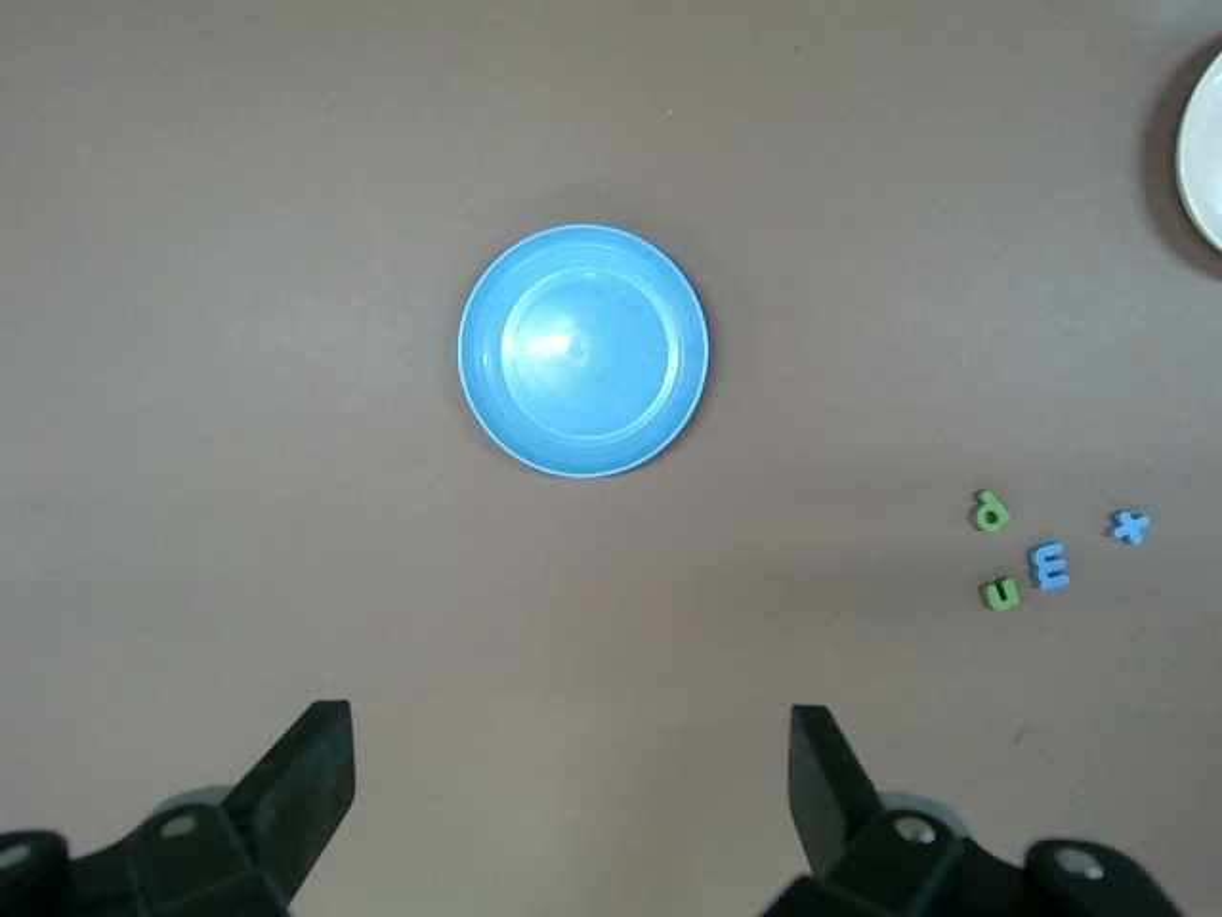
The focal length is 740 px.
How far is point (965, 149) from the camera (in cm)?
58.7
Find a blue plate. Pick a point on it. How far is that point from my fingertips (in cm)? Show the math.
Where the fingertips would meet: at (570, 746), depth ~ 16.4 cm
Blue plate: at (583, 335), depth ~ 60.5 cm
Forward = object depth - fingertip depth = 60.5 - 16.4 = 44.1 cm
Right of the fingertips ~ -1.7 cm
Down from the fingertips ~ -16.9 cm
Straight-line distance = sqrt(forward**2 + right**2 + down**2) = sqrt(44.1**2 + (-1.7)**2 + (-16.9)**2) = 47.3 cm
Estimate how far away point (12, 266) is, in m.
0.622
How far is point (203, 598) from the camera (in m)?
0.645
